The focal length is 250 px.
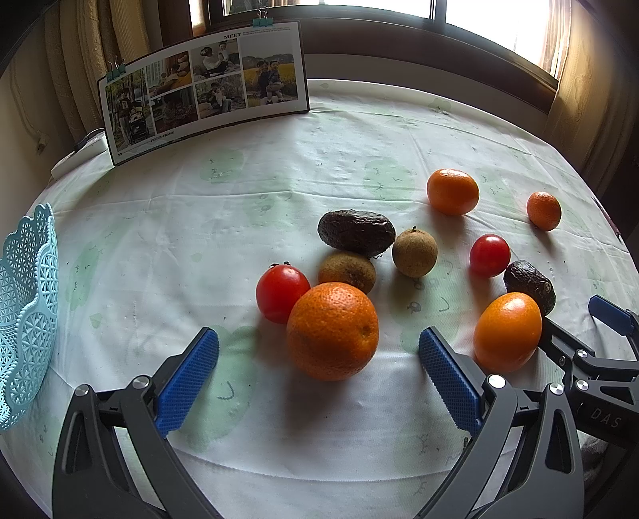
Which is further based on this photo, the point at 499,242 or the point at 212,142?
the point at 212,142

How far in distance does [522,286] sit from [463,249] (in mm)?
52

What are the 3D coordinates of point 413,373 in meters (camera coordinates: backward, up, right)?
(-0.102, -0.053, 0.046)

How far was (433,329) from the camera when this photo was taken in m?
0.103

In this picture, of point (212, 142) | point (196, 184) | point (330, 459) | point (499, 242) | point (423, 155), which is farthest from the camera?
point (212, 142)

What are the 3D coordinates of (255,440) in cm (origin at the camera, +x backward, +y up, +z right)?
(-8.5, -7.8, -2.7)

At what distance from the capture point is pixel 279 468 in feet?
0.253

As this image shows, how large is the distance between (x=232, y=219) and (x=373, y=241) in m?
0.100

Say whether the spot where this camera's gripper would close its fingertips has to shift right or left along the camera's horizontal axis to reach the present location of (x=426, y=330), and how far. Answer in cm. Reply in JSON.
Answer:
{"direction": "right", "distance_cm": 5.1}

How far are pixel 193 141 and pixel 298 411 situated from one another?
0.304 meters

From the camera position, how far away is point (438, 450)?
0.078 m

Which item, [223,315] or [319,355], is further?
[223,315]

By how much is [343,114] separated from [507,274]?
0.891ft

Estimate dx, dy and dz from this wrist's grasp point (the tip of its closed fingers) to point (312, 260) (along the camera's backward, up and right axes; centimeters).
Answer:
(-1.2, 3.6, -0.2)

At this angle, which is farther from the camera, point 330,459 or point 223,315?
point 223,315

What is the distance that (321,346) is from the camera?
0.266 feet

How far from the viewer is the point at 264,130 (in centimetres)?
25.4

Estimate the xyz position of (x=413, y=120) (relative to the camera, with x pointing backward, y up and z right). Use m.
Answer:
(-0.279, 0.195, 0.132)

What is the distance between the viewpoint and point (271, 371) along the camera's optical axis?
0.105m

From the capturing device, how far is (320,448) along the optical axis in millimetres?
84

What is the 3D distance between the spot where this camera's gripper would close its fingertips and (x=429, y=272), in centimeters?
7.4

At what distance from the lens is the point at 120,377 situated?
9.5 centimetres

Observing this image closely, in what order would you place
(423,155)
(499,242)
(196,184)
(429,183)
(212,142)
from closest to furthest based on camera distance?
(499,242) < (429,183) < (196,184) < (423,155) < (212,142)

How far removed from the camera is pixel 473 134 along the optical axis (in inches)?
10.89

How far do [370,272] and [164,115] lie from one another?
1.059ft

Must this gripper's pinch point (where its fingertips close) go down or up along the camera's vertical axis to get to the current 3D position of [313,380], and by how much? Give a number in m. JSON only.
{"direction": "down", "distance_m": 0.019}
